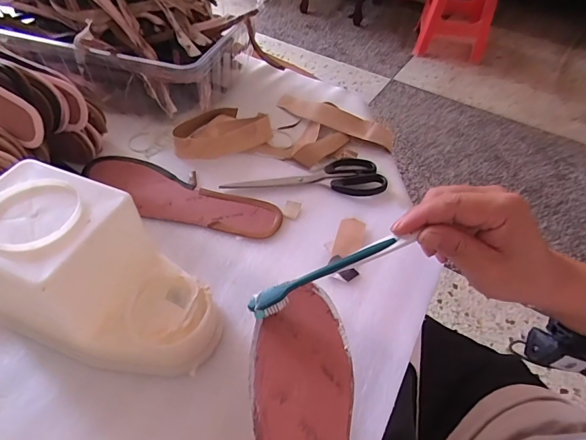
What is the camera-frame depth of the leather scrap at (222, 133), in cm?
52.9
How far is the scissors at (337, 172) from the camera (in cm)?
48.8
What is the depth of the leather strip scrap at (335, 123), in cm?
57.2
